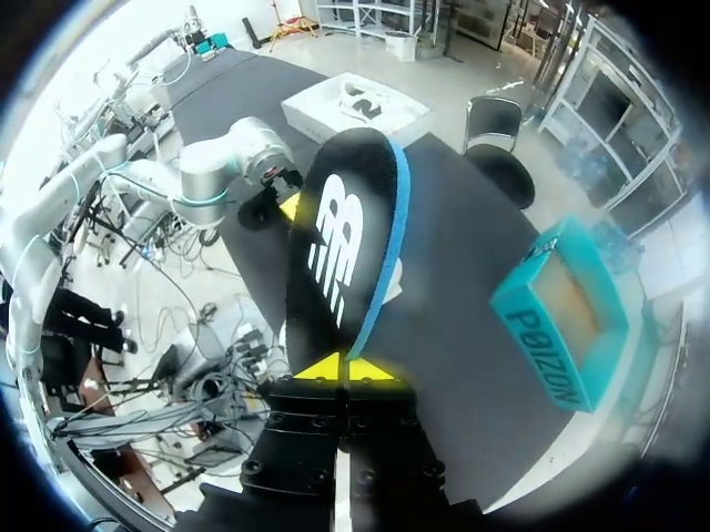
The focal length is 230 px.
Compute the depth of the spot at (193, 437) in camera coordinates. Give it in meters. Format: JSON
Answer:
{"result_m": 0.798}
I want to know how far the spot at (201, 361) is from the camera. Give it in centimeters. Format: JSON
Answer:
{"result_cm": 90.6}
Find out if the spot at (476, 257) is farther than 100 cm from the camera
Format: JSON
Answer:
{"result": false}
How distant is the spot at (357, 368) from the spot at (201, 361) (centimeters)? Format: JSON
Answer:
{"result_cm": 114.7}
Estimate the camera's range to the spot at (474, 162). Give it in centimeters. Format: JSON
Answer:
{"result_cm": 82.6}
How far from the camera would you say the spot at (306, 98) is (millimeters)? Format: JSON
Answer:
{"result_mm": 620}
